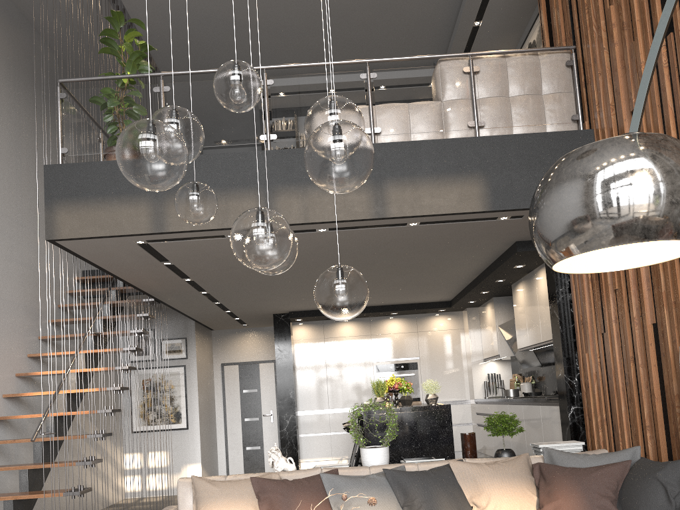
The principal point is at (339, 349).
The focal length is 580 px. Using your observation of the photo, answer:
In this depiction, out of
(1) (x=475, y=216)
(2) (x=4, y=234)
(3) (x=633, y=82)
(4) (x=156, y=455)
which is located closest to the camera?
(3) (x=633, y=82)

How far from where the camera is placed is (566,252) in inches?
41.1

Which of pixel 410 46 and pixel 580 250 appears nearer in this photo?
pixel 580 250

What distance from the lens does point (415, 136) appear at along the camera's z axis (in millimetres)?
4667

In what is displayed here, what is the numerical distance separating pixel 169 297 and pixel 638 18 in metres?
5.37

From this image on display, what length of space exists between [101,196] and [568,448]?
13.1 feet

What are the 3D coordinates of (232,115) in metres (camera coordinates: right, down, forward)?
(-0.86, -1.87, 4.65)

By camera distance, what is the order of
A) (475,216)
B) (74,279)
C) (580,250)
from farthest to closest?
(74,279) > (475,216) > (580,250)

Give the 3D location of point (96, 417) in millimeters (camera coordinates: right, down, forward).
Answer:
(-3351, 933, 8004)

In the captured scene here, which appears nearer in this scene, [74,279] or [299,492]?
[299,492]

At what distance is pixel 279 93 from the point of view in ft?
15.3

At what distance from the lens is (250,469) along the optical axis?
10.0 metres

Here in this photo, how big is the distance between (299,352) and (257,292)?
2.21 m

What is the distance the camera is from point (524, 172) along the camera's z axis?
4524 millimetres

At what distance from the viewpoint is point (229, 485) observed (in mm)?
3691

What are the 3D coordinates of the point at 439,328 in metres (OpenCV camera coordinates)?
(1.58, -0.34, 9.19)

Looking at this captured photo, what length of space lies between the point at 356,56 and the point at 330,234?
4.40m

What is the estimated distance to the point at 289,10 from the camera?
697 centimetres

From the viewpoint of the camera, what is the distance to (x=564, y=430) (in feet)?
17.3

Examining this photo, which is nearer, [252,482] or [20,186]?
[252,482]

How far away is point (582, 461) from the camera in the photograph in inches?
144

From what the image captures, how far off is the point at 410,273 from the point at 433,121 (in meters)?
2.21

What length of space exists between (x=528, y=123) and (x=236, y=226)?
11.2 feet
